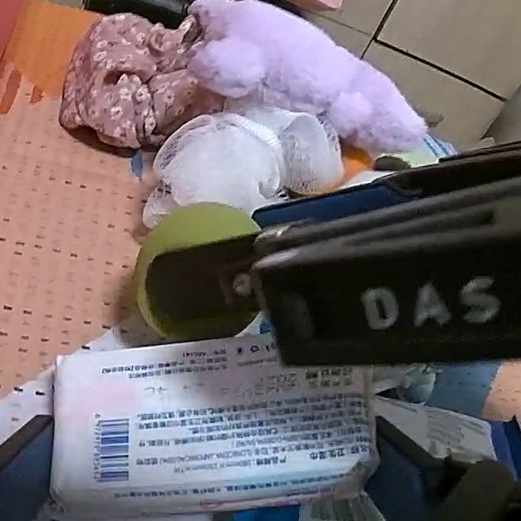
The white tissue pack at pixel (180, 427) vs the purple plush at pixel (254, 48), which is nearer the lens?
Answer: the white tissue pack
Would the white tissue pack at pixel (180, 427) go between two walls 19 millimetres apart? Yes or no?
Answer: no
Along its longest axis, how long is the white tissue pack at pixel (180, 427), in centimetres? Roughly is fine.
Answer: 7 centimetres
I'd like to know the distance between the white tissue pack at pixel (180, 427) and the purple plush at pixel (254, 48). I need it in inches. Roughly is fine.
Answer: 6 inches
